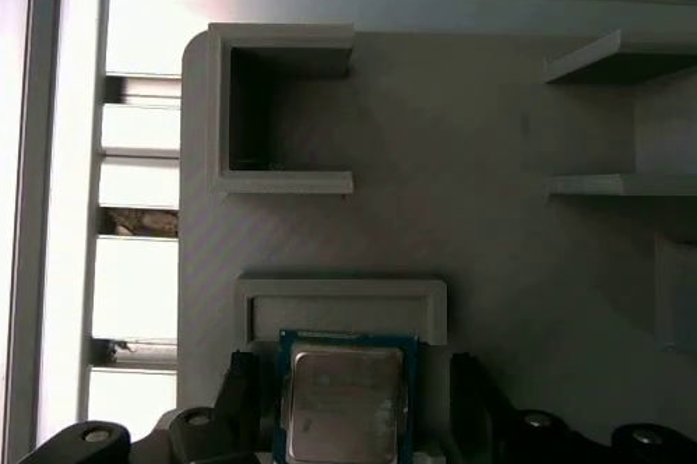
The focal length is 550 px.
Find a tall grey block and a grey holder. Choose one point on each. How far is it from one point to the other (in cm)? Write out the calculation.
Tall grey block: at (254, 59), depth ≈ 13.6 cm
Grey holder: at (692, 84), depth ≈ 14.0 cm
Offset across the image ≈ 11.1 cm
Depth offset = 14.0 - 13.6 = 0.4 cm
Distance = √(offset across the image² + depth offset²) = √(11.1² + 0.4²) = 11.1 cm
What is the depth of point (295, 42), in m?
0.126
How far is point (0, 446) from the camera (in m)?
0.163
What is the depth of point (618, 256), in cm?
16.3
